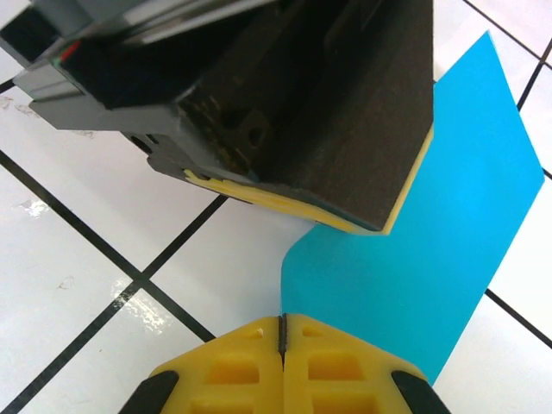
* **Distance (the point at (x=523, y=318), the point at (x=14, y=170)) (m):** 0.239
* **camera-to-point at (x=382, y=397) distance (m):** 0.056
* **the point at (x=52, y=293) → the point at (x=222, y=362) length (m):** 0.086
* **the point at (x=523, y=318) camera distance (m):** 0.168
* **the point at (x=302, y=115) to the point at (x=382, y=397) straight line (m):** 0.050
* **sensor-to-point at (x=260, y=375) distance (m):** 0.062
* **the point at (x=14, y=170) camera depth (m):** 0.132
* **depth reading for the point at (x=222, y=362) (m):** 0.070
